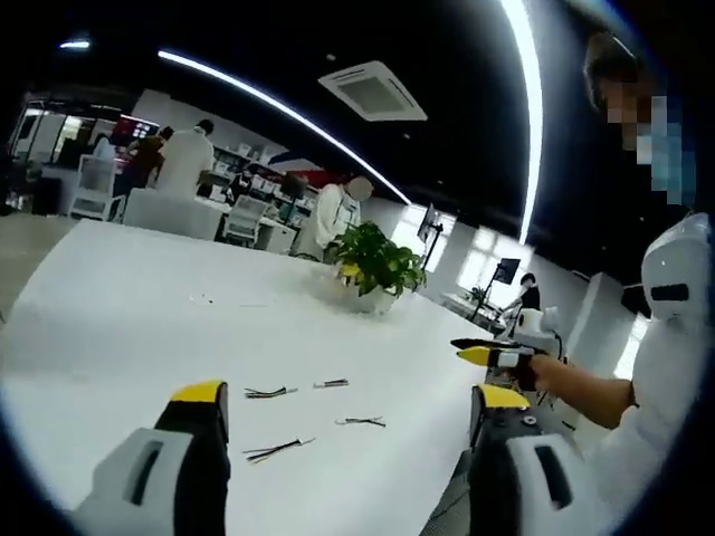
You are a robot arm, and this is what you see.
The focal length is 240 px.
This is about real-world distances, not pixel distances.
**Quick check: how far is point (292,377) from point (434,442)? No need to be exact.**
roughly 28 cm

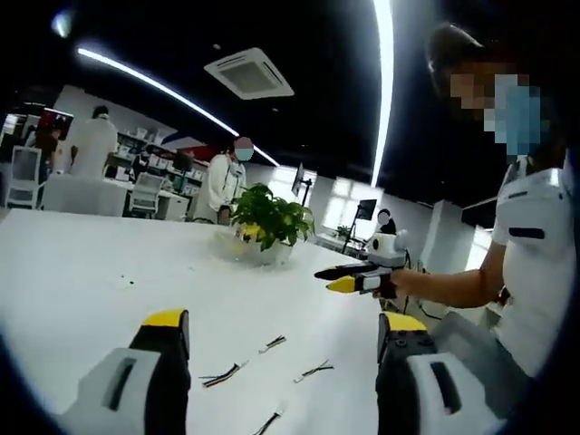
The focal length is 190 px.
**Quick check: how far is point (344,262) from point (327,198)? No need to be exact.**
roughly 435 cm

